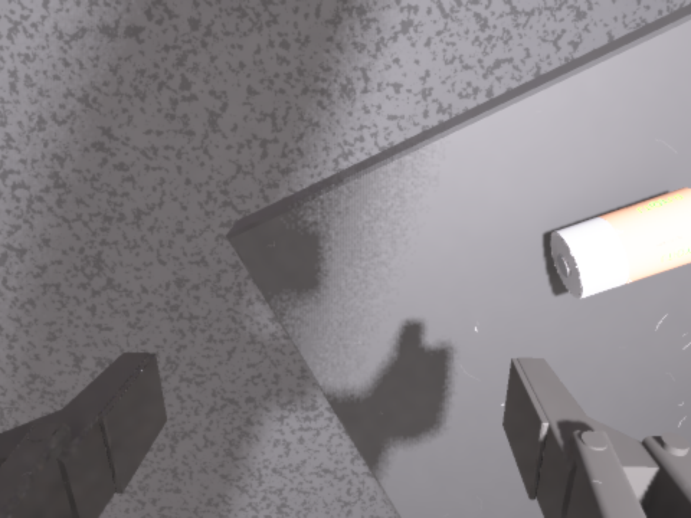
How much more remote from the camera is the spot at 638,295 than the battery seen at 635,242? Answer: approx. 43 mm
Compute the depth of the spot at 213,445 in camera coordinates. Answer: approx. 1038 mm
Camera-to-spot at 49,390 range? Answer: approx. 988 mm
